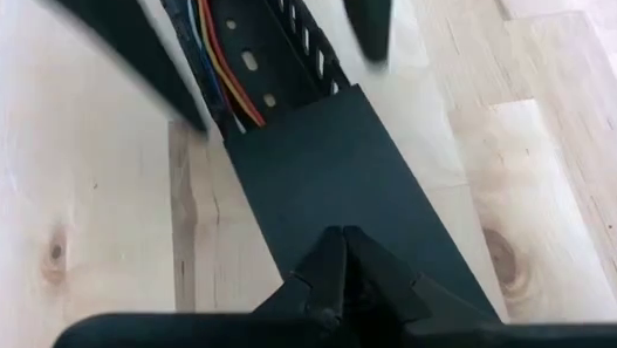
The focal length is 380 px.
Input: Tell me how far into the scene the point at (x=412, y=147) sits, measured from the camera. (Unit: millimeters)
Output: Roughly 166 millimeters from the viewpoint.
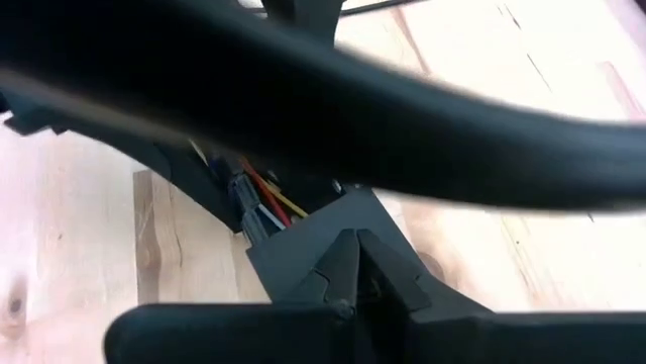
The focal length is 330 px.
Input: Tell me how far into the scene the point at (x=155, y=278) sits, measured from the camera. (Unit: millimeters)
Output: Roughly 149 millimeters from the viewpoint.
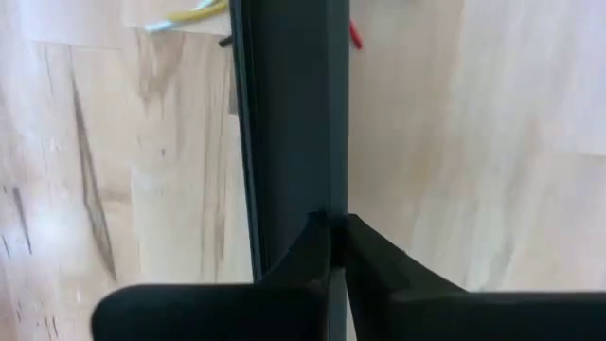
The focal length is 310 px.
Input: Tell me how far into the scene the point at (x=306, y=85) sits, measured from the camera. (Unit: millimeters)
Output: Roughly 119 millimeters from the viewpoint.
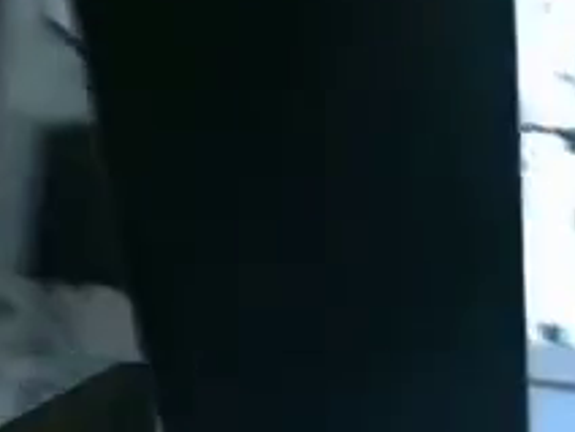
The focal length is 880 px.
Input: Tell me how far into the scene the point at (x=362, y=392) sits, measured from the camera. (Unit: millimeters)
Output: Roughly 111 millimeters from the viewpoint.
